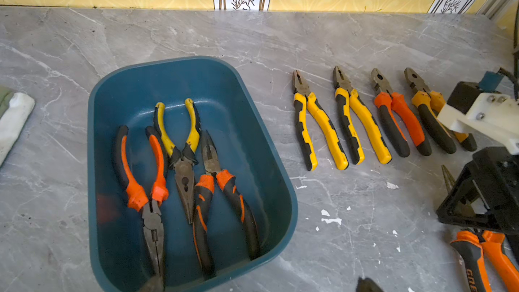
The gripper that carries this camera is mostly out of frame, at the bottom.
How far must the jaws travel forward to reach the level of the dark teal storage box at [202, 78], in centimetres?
26.8
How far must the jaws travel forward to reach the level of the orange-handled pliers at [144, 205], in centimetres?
13.2
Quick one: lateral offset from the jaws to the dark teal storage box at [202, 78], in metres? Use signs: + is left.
0.072
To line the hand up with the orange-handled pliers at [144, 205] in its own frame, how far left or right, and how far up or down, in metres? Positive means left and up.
0.112, -0.064
